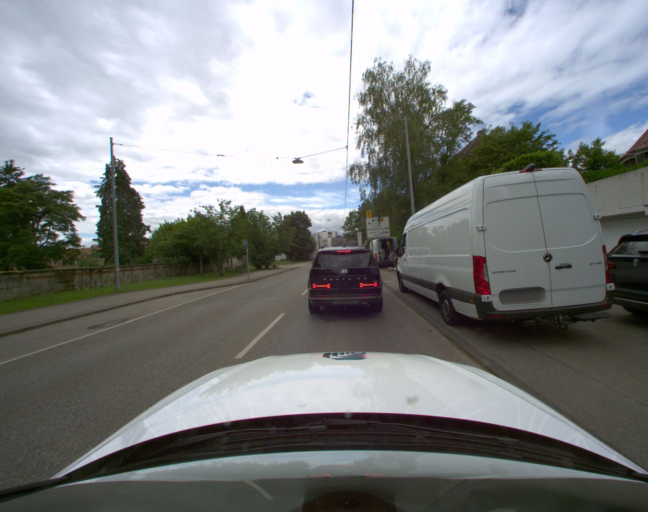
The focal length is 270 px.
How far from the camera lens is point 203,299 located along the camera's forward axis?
11.4 m

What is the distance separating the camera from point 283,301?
28.3 feet

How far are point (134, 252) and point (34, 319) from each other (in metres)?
45.0

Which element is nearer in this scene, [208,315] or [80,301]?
[208,315]

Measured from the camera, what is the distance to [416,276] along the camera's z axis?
724cm

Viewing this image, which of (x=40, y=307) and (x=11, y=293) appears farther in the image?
(x=11, y=293)

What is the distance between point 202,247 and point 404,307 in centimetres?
1995

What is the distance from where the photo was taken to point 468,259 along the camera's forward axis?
13.3ft

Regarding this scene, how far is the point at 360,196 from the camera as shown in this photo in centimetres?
2348

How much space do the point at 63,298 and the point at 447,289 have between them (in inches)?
667

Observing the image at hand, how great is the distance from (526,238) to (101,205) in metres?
58.7

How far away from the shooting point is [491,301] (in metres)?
3.76

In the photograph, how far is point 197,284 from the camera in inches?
715

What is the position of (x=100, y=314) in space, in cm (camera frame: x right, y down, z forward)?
(-759, 197, 968)

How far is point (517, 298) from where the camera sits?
373 centimetres

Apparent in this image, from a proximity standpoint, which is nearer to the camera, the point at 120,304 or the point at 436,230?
the point at 436,230

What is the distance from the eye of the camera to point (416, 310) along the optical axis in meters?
6.57

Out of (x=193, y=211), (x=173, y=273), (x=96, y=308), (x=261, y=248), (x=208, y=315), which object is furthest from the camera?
(x=261, y=248)

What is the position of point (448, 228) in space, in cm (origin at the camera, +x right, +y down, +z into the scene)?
(236, -52, 486)

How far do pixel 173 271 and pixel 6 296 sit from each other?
13.3 meters

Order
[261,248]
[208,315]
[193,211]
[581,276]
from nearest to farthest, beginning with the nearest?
[581,276] → [208,315] → [193,211] → [261,248]

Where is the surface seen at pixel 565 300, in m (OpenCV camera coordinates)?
(3.51, 0.63, 3.65)

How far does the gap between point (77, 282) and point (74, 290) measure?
20.9 inches
